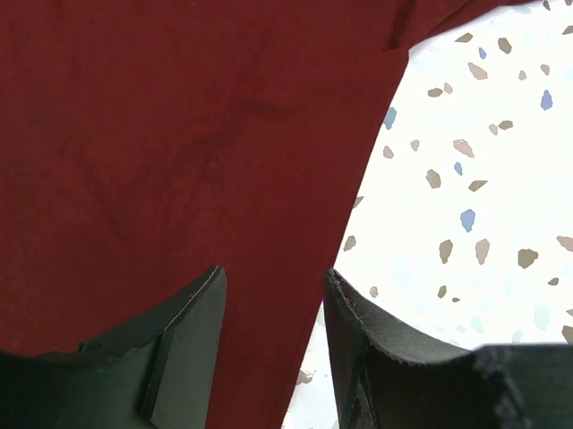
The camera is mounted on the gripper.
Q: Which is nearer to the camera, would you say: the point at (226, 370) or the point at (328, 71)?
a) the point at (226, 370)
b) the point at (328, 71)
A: a) the point at (226, 370)
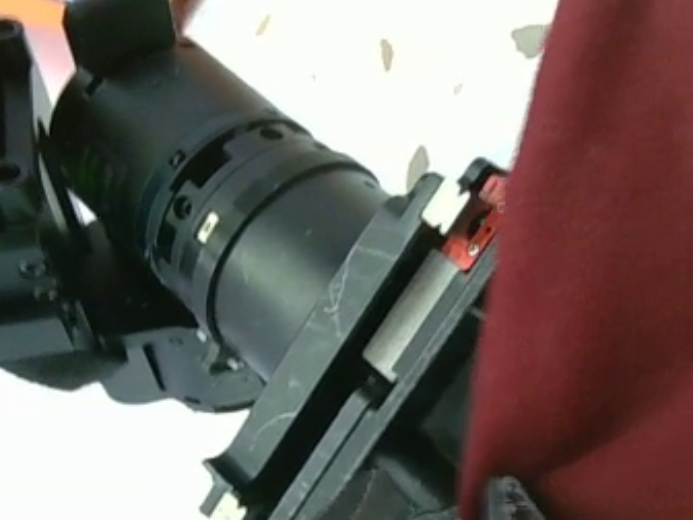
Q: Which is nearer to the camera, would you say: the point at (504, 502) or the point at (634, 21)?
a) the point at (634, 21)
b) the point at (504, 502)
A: b) the point at (504, 502)
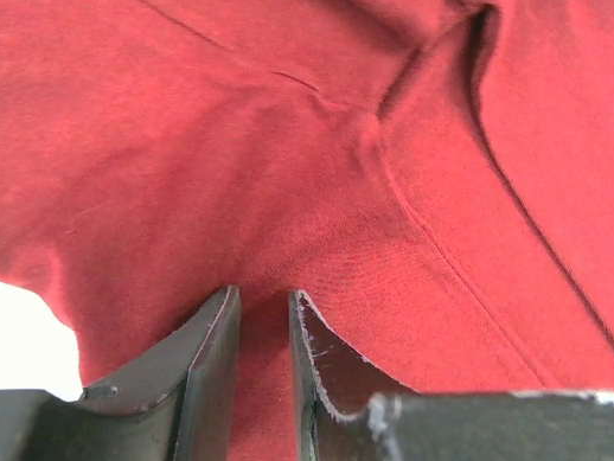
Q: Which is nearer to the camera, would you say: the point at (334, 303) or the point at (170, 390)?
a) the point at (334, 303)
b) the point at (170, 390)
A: b) the point at (170, 390)
